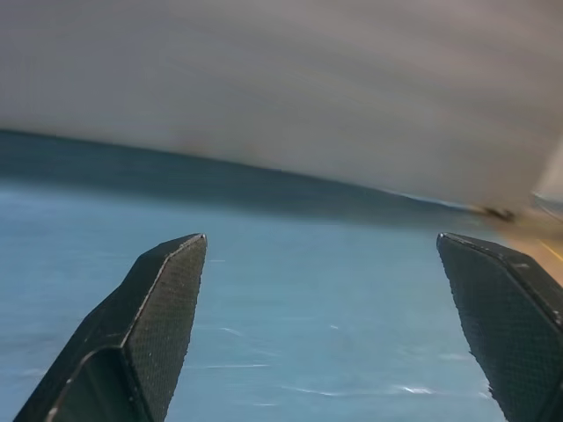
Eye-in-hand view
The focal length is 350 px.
Between the spot at x=354, y=327 and the spot at x=164, y=397, the more distant from the lens is the spot at x=354, y=327.
Ranking the spot at x=522, y=356 and the spot at x=191, y=301 by depth, the farther comes out as the spot at x=191, y=301.
The actual distance between the spot at x=405, y=389 and the spot at x=522, y=356 is close to 25.5 centimeters.
The z-distance from the camera to the spot at x=405, y=389 is 28.7 centimeters.
The depth at the spot at x=490, y=303 is 7.9 centimeters.
